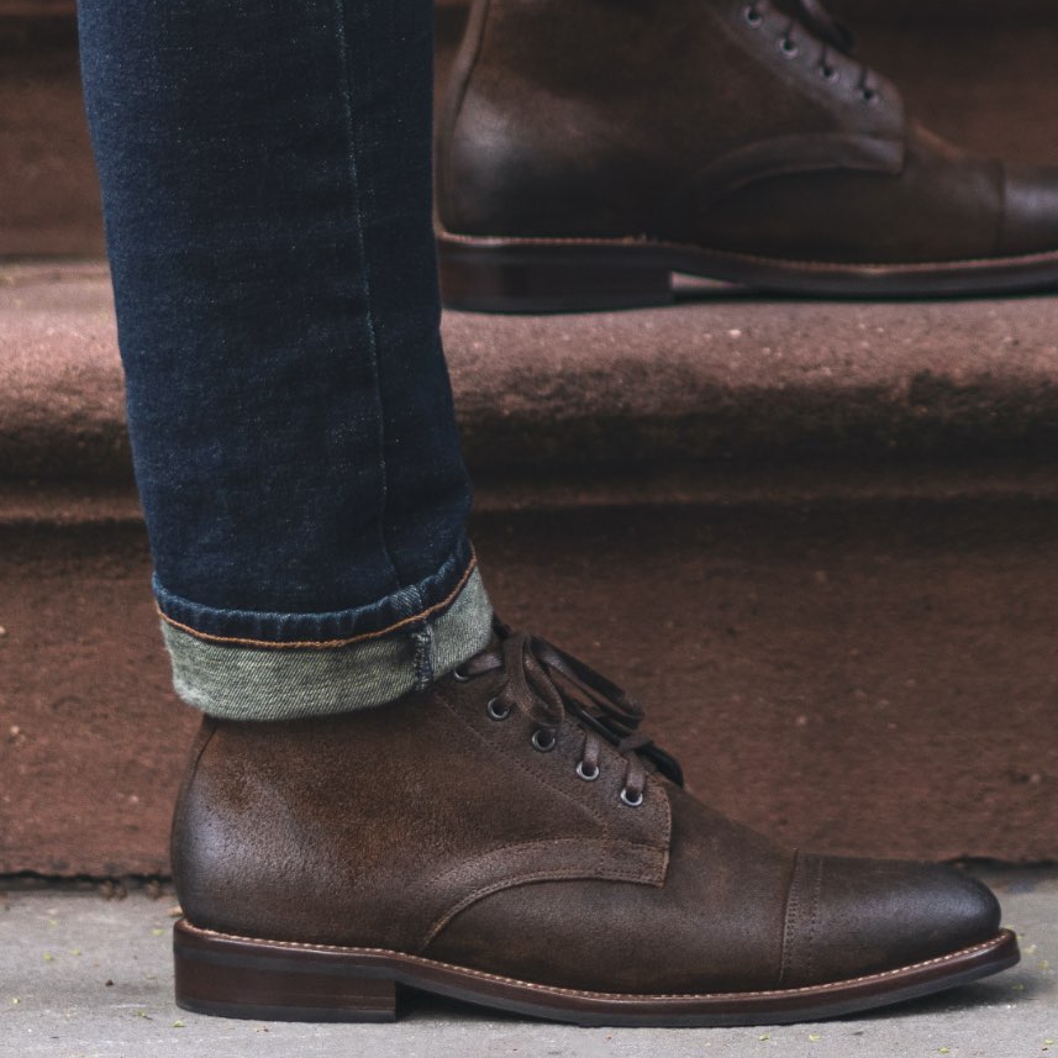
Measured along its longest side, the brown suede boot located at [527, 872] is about 31.2 centimetres.
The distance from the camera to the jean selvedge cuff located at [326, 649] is 87.4 centimetres.
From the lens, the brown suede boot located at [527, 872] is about 91.8 centimetres away.
